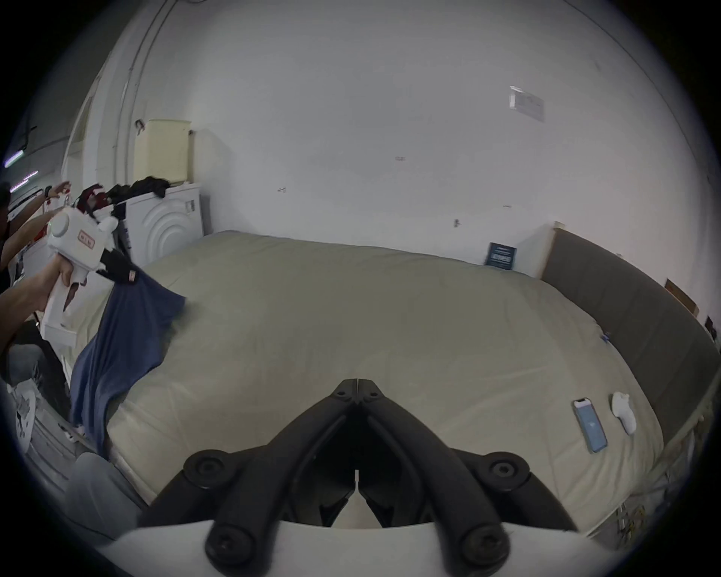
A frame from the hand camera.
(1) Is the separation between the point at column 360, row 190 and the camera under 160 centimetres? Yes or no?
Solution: Yes
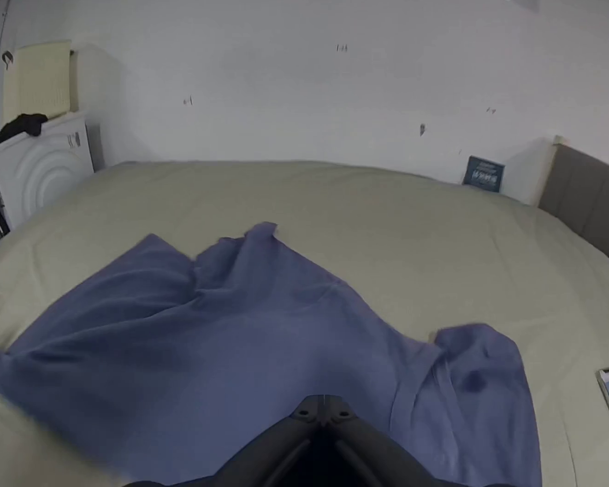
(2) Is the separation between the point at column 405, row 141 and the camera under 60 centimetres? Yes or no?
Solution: No
